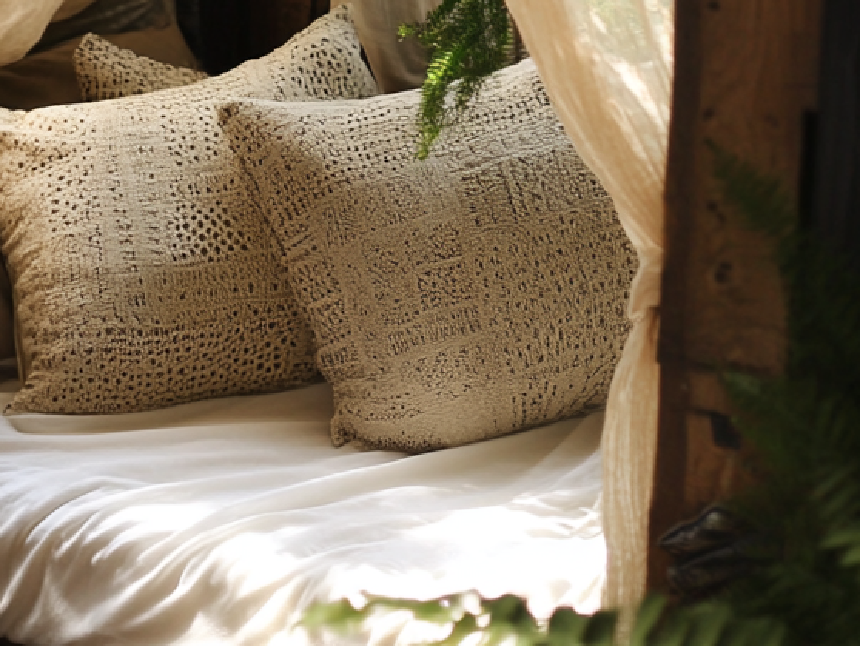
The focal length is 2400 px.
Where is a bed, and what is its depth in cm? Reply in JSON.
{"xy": [219, 508], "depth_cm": 274.4}
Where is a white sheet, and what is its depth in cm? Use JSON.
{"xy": [211, 551], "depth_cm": 266.7}
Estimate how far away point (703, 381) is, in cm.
220.1
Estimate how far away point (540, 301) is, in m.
2.952
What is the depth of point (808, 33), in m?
2.115
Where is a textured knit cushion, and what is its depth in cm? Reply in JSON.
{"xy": [145, 238], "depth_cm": 305.8}
